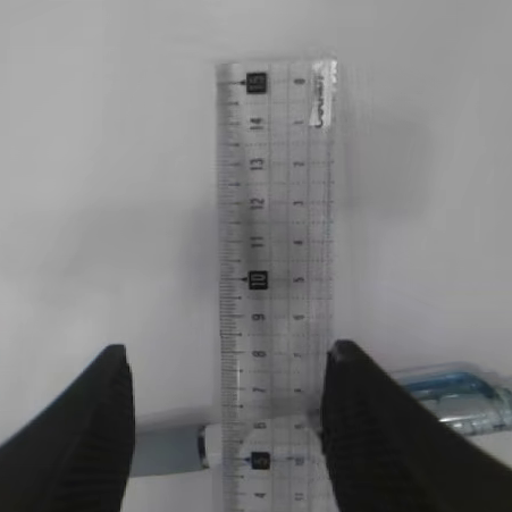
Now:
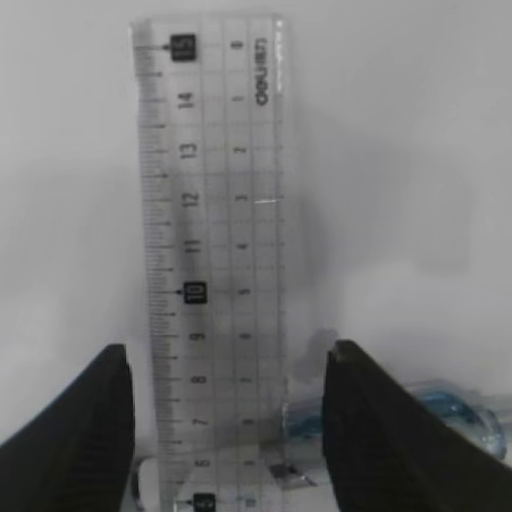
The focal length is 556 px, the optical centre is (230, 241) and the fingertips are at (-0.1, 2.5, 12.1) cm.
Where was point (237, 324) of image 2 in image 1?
[292, 307]
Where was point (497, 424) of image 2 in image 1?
out of view
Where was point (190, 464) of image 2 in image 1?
[249, 426]
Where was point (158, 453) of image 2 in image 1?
[222, 416]
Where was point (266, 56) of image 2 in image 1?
[323, 89]
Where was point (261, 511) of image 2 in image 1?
[308, 469]
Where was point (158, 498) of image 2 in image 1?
[221, 456]
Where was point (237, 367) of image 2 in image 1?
[291, 343]
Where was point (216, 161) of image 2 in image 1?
[279, 173]
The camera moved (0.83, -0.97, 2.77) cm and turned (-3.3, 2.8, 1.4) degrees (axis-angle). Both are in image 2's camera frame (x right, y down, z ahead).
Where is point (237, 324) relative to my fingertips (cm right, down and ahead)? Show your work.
Same point in image 1: (292, 307)
Lens distortion: small
With the camera's turn undone = (292, 307) rotated by (3.3, -2.8, -1.4) degrees = (266, 273)
Parallax in y = 273 - 324 = -51 px
Pixels from centre = 273 - 241 = 32 px
Depth = (focal length * move down - pixels from centre * move ahead) / parallax = (556 * (-0.97) - 32 * 2.77) / (-51) = (-539.32 - 88.64) / (-51) = -627.96 / (-51) = 12.3 cm
Right of the camera = (x - centre x) * depth / focal length = (237 - 230) * 12.3 / 556 = 0.2 cm
Down from the camera = (y - centre y) * depth / focal length = (324 - 241) * 12.3 / 556 = 1.8 cm
From the fingertips = (right, down, depth) - fingertips = (0.2, 1.8, 12.3) - (-0.1, 2.5, 12.1) = (0.3, -0.7, 0.2) cm
Would the fingertips close on that exact spot? yes
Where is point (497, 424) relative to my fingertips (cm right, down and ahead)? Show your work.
Same point in image 1: out of view, so can't triangulate
Depth by eye: about 12.6 cm
Right of the camera = (x - centre x) * depth / focal length = (497 - 230) * 12.6 / 556 = 6.1 cm
Down from the camera = (y - centre y) * depth / focal length = (424 - 241) * 12.6 / 556 = 4.1 cm
From the fingertips = (right, down, depth) - fingertips = (6.1, 4.1, 12.6) - (-0.1, 2.5, 12.1) = (6.2, 1.6, 0.5) cm
Would the fingertips close on that exact spot? no
